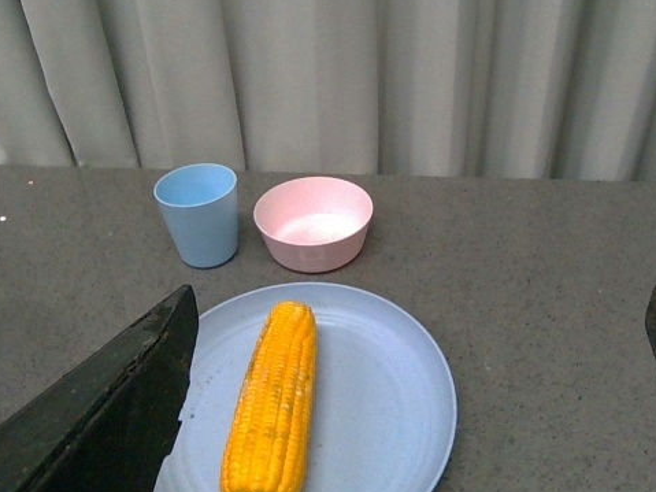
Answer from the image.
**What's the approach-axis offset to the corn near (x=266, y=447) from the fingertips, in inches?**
~4.7 inches

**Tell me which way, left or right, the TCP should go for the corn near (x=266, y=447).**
left

